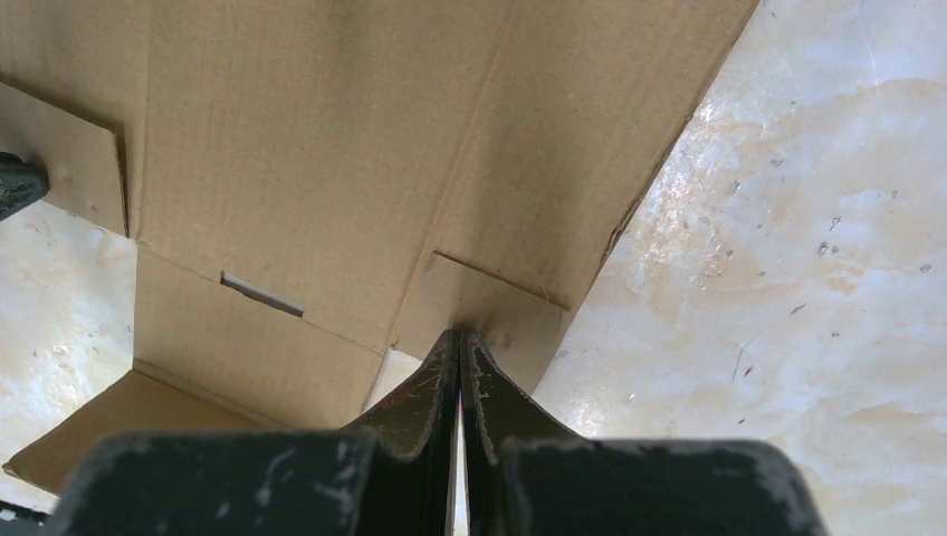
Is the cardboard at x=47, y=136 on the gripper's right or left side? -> Left.
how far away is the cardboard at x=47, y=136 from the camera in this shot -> 144 mm.
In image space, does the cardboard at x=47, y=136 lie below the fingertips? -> No.
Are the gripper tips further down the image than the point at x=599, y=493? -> No.
